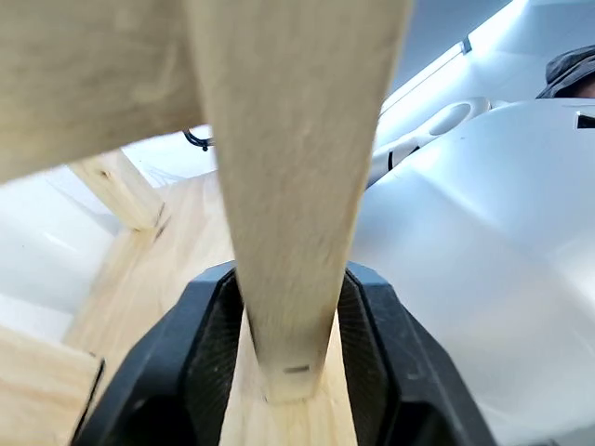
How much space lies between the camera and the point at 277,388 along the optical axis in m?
0.11

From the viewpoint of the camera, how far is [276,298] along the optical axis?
70mm

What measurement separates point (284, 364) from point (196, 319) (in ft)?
0.15

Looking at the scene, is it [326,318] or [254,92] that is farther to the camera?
[326,318]

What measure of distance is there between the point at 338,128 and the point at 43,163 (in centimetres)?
4.9

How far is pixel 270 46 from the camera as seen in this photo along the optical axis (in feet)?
0.12

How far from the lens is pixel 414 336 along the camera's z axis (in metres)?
0.06

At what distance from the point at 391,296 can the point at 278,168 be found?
0.04m

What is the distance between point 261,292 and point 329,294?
0.02m

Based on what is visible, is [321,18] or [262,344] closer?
[321,18]

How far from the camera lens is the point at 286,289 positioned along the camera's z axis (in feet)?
0.22

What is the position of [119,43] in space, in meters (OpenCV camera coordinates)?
(-0.024, -0.027, 0.038)

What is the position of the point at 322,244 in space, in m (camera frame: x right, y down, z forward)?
(0.005, 0.000, 0.060)

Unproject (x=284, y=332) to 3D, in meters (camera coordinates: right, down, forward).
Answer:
(-0.004, 0.026, 0.081)

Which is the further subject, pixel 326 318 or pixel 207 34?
pixel 326 318

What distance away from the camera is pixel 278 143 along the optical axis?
0.148 feet

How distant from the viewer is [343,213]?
5.6 centimetres

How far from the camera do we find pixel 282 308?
73mm

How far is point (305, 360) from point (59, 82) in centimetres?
9.4

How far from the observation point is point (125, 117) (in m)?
0.04
